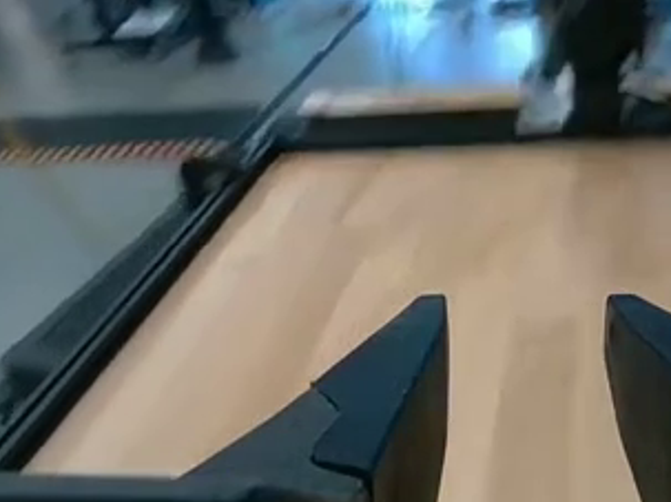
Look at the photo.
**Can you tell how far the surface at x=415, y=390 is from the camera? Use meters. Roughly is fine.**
0.08 m.

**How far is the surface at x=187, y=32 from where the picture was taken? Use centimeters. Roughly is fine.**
442 cm.

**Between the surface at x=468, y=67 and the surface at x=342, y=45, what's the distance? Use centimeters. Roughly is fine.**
92 cm.

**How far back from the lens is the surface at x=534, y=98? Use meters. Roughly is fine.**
0.77 m.

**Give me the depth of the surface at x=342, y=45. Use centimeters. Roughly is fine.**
393 cm.

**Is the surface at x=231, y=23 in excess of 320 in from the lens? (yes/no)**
No.

